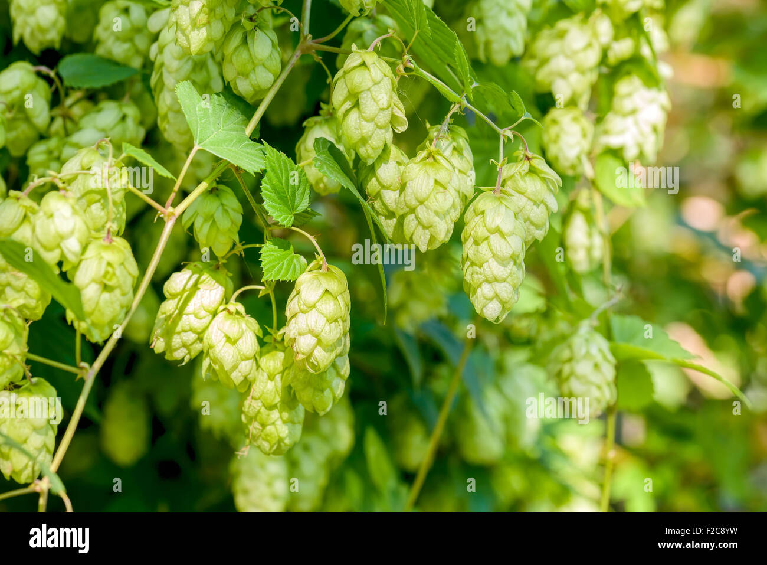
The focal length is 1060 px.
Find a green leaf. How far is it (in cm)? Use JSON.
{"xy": [220, 128], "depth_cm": 35.4}
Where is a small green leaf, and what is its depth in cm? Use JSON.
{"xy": [281, 260], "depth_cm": 35.2}
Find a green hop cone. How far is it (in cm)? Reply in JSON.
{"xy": [493, 254], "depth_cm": 33.0}
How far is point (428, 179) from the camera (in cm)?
33.1
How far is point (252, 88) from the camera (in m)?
0.354
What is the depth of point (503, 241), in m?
0.330
